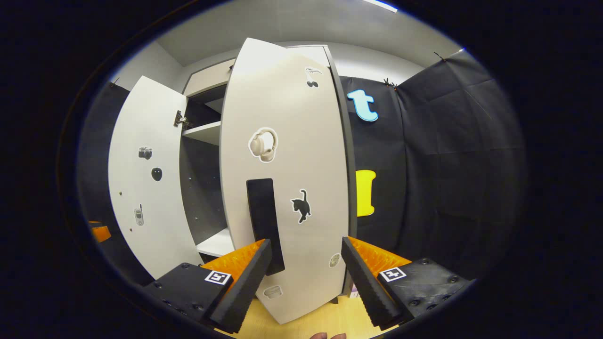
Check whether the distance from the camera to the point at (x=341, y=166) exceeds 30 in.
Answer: No.
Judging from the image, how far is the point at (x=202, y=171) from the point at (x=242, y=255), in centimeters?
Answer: Just about 53.1 cm.
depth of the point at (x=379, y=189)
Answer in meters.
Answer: Estimated at 0.887 m.
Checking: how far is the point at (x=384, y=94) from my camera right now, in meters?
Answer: 0.913 m or so.
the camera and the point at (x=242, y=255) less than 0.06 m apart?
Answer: No.
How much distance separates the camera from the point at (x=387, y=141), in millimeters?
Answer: Approximately 894 mm.
